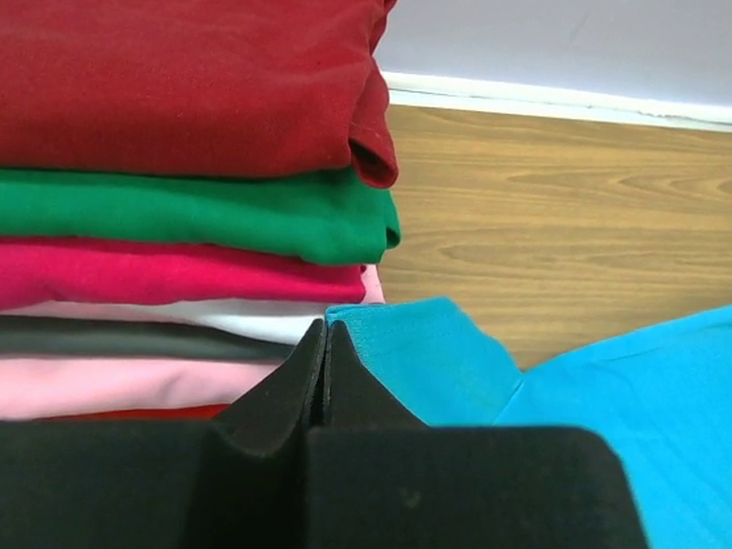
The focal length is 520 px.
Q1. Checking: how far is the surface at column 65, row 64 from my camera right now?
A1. about 0.165 metres

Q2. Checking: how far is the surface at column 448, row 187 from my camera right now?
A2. about 0.409 metres

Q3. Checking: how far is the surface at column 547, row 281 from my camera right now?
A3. about 0.384 metres

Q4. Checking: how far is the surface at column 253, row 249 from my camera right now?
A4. about 0.201 metres

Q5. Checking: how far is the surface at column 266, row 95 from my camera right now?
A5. about 0.160 metres

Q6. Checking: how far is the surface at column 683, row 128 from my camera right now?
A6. about 0.474 metres

